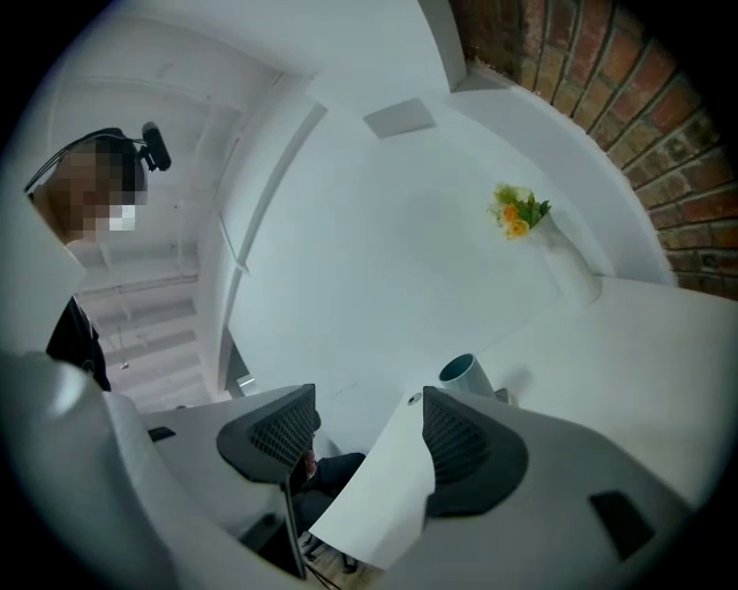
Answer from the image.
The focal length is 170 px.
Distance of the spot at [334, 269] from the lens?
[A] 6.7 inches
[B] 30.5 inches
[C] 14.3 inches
B
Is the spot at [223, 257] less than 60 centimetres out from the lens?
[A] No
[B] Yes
A
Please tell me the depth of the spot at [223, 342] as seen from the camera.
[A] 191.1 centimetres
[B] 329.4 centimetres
A
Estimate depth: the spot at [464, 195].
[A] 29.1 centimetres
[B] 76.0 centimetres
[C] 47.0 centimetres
C
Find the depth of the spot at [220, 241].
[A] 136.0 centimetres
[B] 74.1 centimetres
A
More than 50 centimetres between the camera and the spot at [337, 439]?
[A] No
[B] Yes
B
